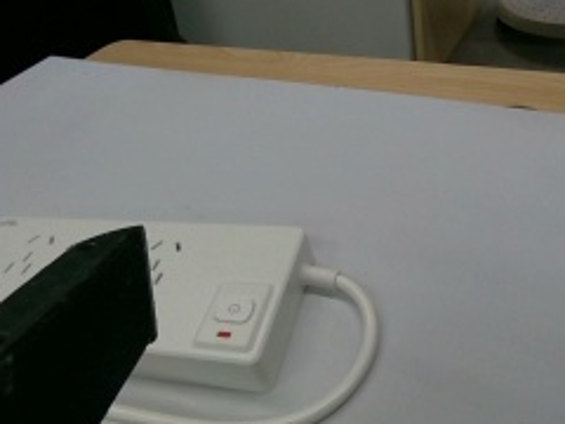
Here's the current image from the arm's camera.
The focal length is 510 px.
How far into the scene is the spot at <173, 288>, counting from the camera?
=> 268 mm
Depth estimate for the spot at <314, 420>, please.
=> 219 mm
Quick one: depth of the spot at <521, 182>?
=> 302 mm
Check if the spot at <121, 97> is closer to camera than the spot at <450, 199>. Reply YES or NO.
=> NO
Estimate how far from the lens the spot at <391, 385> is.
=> 224 mm
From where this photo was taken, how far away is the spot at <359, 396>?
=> 225 mm
